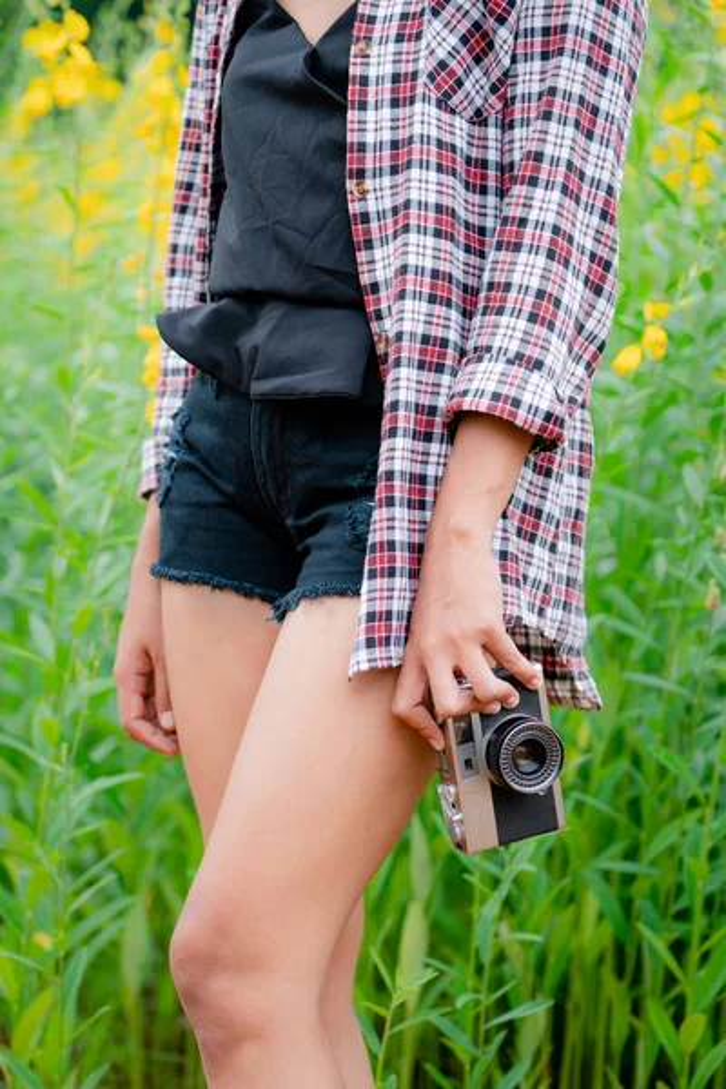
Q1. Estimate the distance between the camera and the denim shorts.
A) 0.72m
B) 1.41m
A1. B) 1.41m

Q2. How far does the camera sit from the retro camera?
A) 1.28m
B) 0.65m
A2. A) 1.28m

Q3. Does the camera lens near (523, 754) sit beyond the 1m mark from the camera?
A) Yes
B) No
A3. A) Yes

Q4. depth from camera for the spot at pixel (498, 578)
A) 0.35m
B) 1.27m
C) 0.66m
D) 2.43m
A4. B) 1.27m

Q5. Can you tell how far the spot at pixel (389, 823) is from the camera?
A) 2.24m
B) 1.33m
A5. B) 1.33m

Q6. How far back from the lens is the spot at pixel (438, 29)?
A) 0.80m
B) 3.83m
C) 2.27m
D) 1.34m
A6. D) 1.34m

